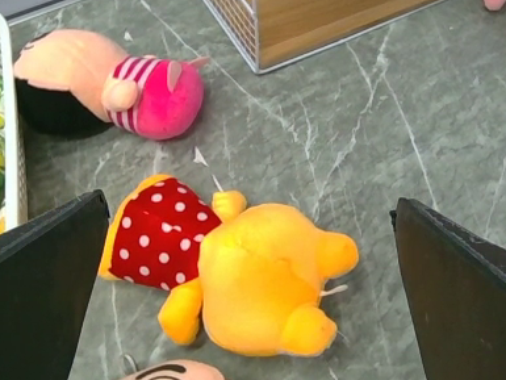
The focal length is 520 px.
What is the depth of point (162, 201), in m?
0.40
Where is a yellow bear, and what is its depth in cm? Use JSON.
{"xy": [267, 262], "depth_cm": 35.2}
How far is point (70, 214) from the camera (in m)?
0.12
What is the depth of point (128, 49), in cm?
58.9
